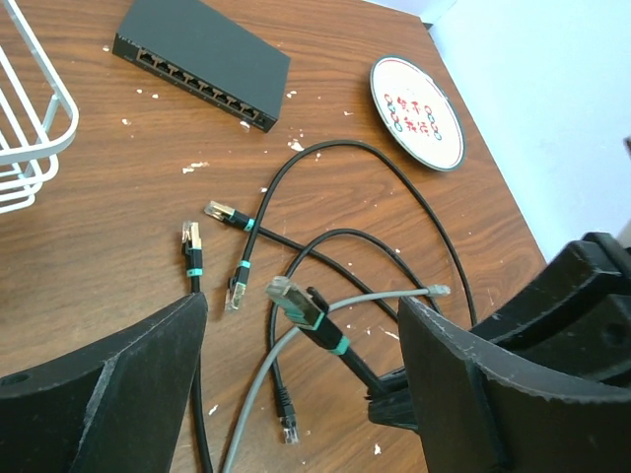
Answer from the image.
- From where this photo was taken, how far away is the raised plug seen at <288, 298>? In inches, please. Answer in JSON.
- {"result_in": 5.8}
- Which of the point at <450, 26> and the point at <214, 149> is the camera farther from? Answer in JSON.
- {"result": "point at <450, 26>"}
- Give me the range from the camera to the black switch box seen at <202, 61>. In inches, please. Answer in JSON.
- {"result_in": 14.4}
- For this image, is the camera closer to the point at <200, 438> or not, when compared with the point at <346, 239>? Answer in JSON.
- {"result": true}
